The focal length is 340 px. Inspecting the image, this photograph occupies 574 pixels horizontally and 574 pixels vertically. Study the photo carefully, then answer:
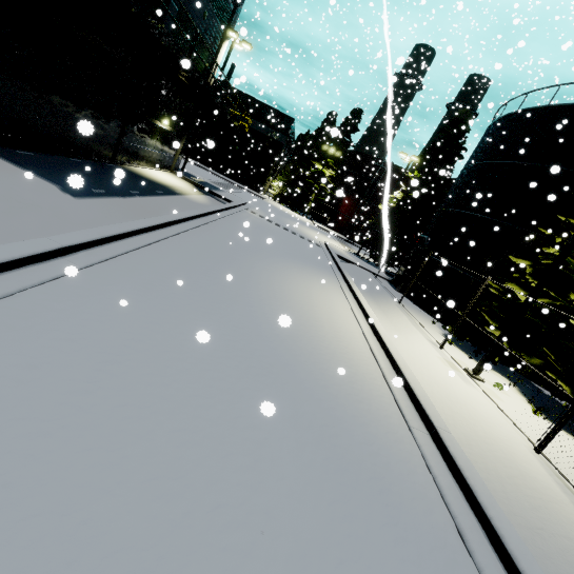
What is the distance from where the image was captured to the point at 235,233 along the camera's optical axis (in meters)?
15.1

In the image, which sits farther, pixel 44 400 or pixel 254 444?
pixel 254 444

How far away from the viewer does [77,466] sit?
284 centimetres

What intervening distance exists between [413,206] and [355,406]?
27.1 meters

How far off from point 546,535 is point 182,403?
5.95m

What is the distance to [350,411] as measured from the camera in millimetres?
5894

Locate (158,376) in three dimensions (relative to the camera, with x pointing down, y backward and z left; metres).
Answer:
(1.15, -4.30, 1.65)

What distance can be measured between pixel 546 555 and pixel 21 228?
10.4 metres

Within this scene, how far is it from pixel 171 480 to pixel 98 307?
2.97 metres

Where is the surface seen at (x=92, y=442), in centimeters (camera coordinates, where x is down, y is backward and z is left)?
(144, -309, 180)

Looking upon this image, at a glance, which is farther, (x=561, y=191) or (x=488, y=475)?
(x=561, y=191)

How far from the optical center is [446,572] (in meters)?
3.84

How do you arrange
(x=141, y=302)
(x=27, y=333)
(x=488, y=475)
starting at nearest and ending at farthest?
(x=27, y=333)
(x=141, y=302)
(x=488, y=475)

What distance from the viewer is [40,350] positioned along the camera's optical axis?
12.3 ft

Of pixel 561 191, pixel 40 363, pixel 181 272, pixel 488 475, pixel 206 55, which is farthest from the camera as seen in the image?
pixel 206 55

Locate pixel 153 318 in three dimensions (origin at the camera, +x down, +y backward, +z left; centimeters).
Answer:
(52, -547, 220)

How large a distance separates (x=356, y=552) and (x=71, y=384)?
339 centimetres

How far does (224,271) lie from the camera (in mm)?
9496

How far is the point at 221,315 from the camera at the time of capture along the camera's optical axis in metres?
6.84

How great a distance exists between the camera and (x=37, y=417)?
9.94ft

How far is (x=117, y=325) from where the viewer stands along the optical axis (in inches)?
189

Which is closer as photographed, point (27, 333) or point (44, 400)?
point (44, 400)

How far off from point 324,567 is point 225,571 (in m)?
1.00
